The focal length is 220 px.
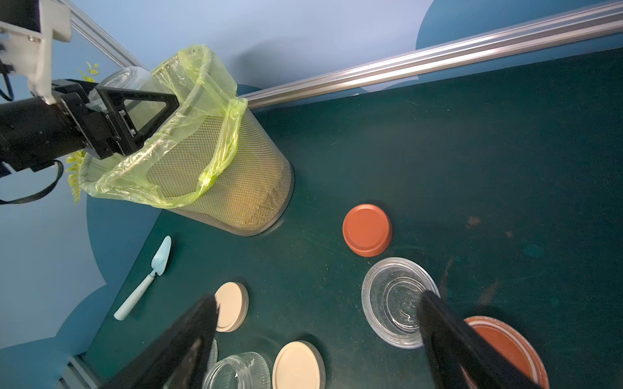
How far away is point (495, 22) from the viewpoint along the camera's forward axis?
36.6 cm

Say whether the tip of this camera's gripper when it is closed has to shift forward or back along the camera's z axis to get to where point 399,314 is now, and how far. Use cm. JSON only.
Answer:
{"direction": "forward", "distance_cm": 15.2}

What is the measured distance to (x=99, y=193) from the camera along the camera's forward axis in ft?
0.894

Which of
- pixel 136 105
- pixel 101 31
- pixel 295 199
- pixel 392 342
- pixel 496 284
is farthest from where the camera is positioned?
pixel 101 31

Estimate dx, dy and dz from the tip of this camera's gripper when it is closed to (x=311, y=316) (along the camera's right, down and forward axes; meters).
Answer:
(0.000, 0.157, 0.269)

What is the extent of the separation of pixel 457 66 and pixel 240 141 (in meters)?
0.411

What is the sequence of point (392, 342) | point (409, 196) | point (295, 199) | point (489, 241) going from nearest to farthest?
point (392, 342) < point (489, 241) < point (409, 196) < point (295, 199)

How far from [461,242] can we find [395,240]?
0.300 ft

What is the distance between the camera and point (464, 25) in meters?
0.380

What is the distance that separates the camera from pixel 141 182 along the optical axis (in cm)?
27.4

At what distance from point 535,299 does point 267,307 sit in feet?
1.274

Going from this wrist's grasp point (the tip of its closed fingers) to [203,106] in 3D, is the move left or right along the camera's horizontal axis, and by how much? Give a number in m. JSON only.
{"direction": "left", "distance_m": 0.142}

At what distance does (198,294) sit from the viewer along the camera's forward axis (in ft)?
1.608

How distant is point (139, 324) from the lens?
528mm

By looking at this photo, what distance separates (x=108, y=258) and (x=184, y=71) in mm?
577

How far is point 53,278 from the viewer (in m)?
0.552

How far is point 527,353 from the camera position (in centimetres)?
24.0

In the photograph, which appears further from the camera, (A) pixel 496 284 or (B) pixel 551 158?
(B) pixel 551 158

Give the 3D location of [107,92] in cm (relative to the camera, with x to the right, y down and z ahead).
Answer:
(-21.9, -9.0, 23.3)

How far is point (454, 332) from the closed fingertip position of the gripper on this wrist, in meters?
0.052

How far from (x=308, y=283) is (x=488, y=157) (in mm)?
363

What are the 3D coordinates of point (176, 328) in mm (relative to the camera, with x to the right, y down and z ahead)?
(-45, 45, 73)

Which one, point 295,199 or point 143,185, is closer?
point 143,185

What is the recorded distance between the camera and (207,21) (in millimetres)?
502

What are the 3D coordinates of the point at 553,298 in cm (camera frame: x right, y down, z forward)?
(28.4, 12.6, 25.7)

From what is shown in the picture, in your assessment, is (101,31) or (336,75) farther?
(101,31)

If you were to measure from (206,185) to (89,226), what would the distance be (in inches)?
21.66
